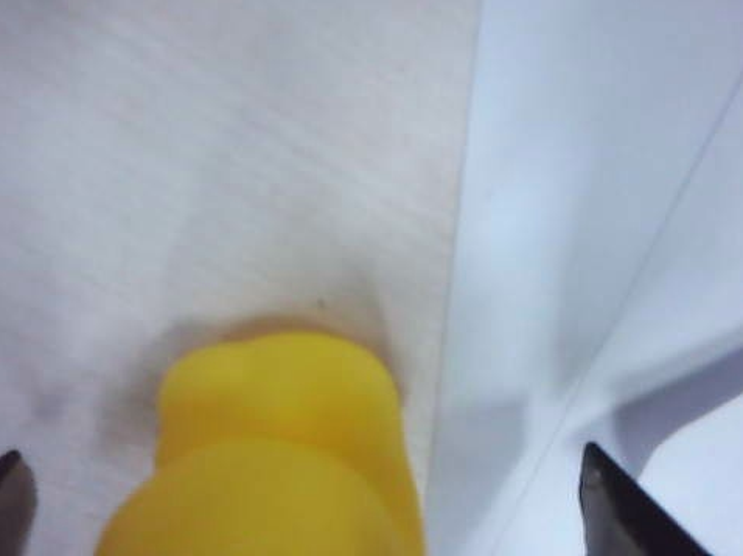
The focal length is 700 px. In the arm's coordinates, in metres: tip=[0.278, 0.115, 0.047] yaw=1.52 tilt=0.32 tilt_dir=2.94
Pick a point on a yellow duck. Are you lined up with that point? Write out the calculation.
Yellow duck: at (282, 462)
Where the gripper would land: (315, 394)
Gap right in the picture: about -0.003 m
Gap up in the picture: about 0.008 m (as if seen from straight overhead; perspective puts the point's pixel below the landing spot)
Picture right, in the arm's axes = (cos(yaw), sin(yaw)) = (cos(1.52), sin(1.52)) = (0.051, 0.999)
Picture up, in the arm's axes = (-sin(yaw), cos(yaw)) = (-0.999, 0.051)
Move = gap right * picture right + gap up * picture up = -0.003 * (0.051, 0.999) + 0.008 * (-0.999, 0.051) = (-0.008, -0.003) m
Target = tip + move = (0.278, 0.115) + (-0.008, -0.003) = (0.270, 0.112) m
Length of the move = sqrt((-0.008)^2 + (-0.003)^2) = 0.009 m
Lined up (within 0.02 m)? 0.009 < 0.02, so yes
